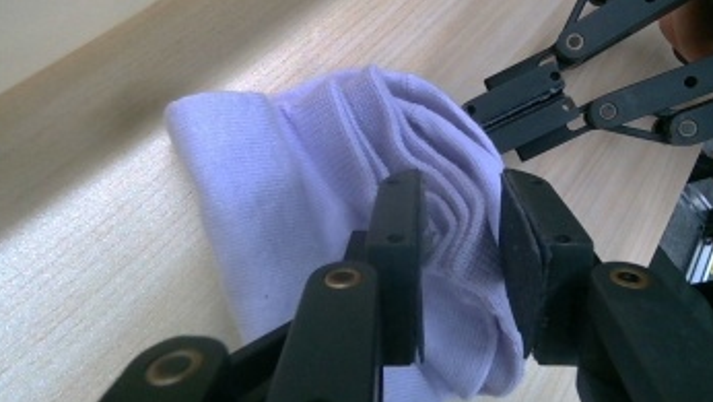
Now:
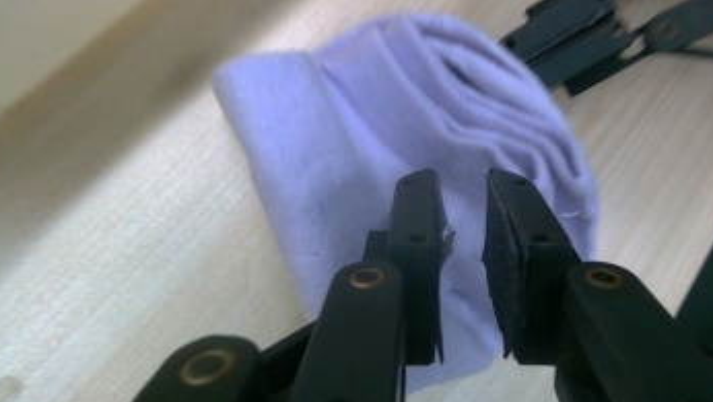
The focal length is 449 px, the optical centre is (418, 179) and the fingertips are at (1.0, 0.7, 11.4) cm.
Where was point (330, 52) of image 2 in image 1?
[289, 97]
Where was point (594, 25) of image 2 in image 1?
[548, 100]
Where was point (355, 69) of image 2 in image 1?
[312, 116]
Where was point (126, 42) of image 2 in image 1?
[77, 73]
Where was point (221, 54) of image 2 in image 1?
[178, 93]
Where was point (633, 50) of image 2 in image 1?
[576, 125]
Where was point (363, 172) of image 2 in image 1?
[315, 215]
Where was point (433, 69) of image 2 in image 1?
[394, 123]
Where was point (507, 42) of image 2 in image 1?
[468, 107]
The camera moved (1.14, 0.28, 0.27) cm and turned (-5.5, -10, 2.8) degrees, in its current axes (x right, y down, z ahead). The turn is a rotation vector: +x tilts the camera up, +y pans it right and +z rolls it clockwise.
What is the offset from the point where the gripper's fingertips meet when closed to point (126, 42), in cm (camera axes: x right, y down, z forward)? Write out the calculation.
Same point in image 1: (77, 73)
Lens distortion: small
Corrected for the turn = (77, 73) rotated by (5.5, 10, -2.8) degrees = (176, 54)
Disparity in x = 176 - 126 = 50 px
Pixels from centre = 176 - 418 = -242 px
Depth = (focal length * move right - pixels from centre * move ahead) / disparity = (449 * 1.14 - (-242) * 0.27) / 50 = (511.86 - (-65.34)) / 50 = 577.2 / 50 = 11.5 cm
Right of the camera ~ -7.6 cm
Down from the camera ~ -3.6 cm
From the fingertips = (right, down, depth) - fingertips = (-7.6, -3.6, 11.5) - (1.0, 0.7, 11.4) = (-8.6, -4.3, 0.1) cm
Between the fingers? no
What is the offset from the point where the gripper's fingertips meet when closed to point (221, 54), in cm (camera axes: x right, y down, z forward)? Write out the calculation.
Same point in image 1: (178, 93)
Lens distortion: small
Corrected for the turn = (178, 93) rotated by (5.5, 10, -2.8) degrees = (263, 65)
Disparity in x = 263 - 221 = 42 px
Pixels from centre = 263 - 418 = -155 px
Depth = (focal length * move right - pixels from centre * move ahead) / disparity = (449 * 1.14 - (-155) * 0.27) / 42 = (511.86 - (-41.85)) / 42 = 553.71 / 42 = 13.2 cm
Right of the camera = (x - centre x) * depth / focal length = (221 - 418) * 13.2 / 449 = -5.8 cm
Down from the camera = (y - centre y) * depth / focal length = (54 - 179) * 13.2 / 449 = -3.7 cm
From the fingertips = (right, down, depth) - fingertips = (-5.8, -3.7, 13.2) - (1.0, 0.7, 11.4) = (-6.8, -4.4, 1.8) cm
Between the fingers? no
